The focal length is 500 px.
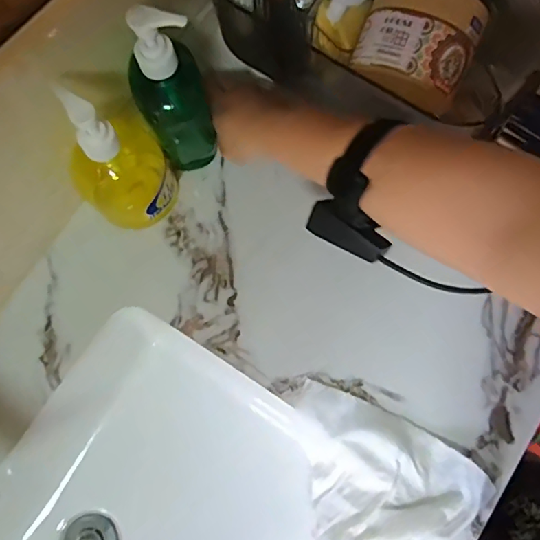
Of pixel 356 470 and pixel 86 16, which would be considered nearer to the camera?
pixel 86 16

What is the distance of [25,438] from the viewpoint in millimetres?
491

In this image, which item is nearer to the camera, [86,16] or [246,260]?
[86,16]

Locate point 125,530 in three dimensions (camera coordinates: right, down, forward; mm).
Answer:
(-168, 302, 577)

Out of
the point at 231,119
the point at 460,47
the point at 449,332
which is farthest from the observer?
the point at 449,332

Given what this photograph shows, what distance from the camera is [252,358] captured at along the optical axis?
48.6 cm

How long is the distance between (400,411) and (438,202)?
236 mm

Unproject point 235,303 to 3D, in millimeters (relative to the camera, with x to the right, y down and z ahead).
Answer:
(-35, 33, 500)

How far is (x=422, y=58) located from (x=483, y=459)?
0.359 meters

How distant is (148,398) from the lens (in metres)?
0.594

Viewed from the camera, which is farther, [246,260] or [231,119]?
[246,260]

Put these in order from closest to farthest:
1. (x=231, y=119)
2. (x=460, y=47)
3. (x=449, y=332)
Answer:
(x=460, y=47)
(x=231, y=119)
(x=449, y=332)

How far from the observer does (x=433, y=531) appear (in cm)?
44.7

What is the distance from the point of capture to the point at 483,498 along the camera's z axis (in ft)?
1.465

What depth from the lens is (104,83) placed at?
17.75 inches

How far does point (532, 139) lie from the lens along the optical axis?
18.44 inches

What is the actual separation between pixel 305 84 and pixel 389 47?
116mm

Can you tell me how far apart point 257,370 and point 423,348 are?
165mm

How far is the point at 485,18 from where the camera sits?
15.58 inches

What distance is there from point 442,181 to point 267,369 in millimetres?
255

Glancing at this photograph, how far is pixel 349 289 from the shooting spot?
1.655 ft

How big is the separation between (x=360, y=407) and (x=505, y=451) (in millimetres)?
143

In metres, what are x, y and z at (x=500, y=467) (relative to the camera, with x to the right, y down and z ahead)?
(0.213, 0.183, 0.460)
